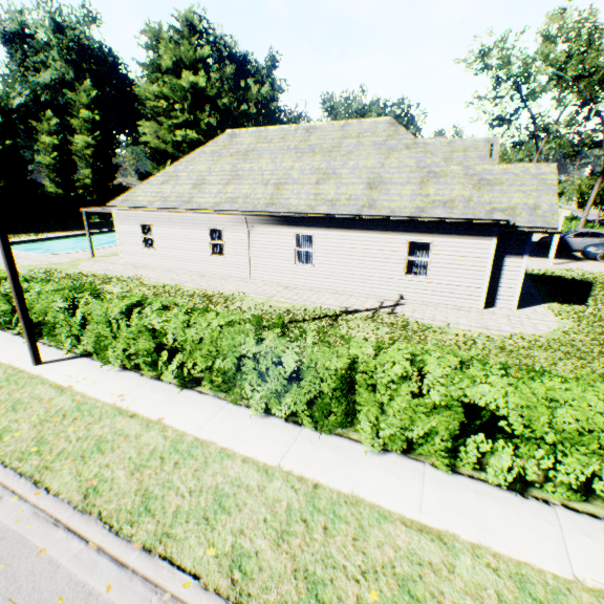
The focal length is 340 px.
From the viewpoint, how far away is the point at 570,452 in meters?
4.81

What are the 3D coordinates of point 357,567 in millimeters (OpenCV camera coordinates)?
(670, 3252, 4121)

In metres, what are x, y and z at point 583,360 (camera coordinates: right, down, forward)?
(7.69, 1.58, 9.38)

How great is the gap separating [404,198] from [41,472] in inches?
541

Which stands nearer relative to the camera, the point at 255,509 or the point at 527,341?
the point at 255,509

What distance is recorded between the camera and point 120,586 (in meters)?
3.95

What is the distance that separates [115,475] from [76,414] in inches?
86.6

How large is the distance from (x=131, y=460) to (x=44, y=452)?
1.63 m

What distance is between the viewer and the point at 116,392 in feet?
24.6

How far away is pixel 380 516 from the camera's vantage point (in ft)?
15.7

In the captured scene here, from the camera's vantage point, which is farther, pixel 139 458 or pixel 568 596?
pixel 139 458

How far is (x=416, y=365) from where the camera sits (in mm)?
5757

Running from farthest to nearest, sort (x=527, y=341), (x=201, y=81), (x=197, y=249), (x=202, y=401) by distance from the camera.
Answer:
(x=201, y=81) → (x=197, y=249) → (x=527, y=341) → (x=202, y=401)

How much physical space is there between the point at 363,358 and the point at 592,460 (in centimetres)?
333

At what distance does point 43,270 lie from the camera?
18936mm

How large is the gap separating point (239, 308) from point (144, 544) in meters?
9.27

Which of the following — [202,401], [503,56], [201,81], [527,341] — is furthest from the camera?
[201,81]

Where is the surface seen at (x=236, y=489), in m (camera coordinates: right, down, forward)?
(-1.02, 2.88, 5.15)

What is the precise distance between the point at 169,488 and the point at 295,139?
58.2 feet

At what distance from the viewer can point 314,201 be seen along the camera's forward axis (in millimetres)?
15060

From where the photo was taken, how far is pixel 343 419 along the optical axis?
6369 mm

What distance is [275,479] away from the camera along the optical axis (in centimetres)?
533

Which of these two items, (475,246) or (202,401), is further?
(475,246)
